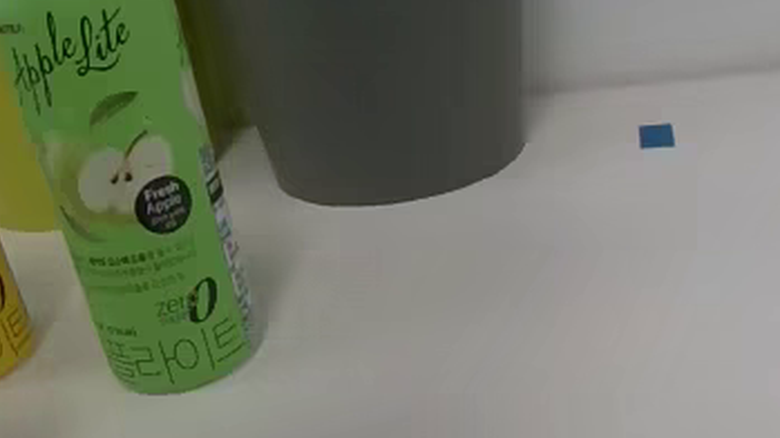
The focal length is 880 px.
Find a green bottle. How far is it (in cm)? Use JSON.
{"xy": [130, 175], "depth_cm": 30.6}
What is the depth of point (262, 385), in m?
0.34
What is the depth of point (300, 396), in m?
0.33
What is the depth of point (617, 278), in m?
0.37
